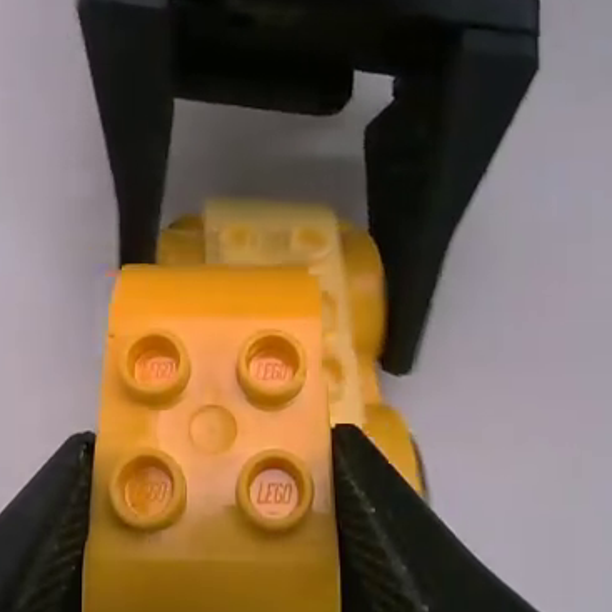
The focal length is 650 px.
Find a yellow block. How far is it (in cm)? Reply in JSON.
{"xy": [210, 491], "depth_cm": 8.2}
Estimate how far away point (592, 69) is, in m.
0.244
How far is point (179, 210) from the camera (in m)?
0.207
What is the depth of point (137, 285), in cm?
9.9
